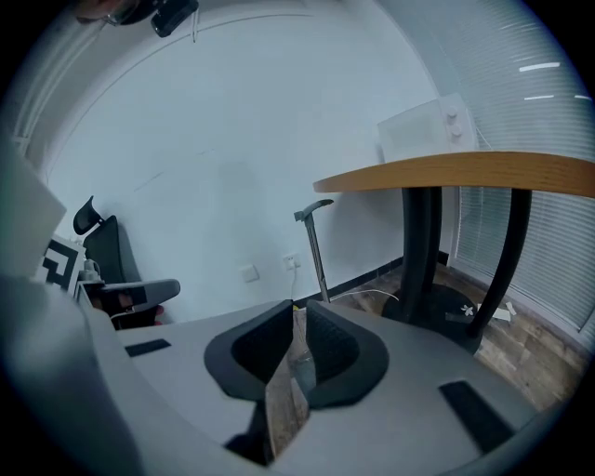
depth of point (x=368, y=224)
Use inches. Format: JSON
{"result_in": 31.4}
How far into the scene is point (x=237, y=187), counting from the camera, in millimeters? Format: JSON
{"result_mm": 593}
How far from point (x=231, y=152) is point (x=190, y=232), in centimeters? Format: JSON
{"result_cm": 43.9}
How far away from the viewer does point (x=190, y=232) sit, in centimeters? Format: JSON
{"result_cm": 59.6}
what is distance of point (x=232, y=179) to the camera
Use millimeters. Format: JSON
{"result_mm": 578}
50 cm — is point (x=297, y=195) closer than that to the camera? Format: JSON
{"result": false}
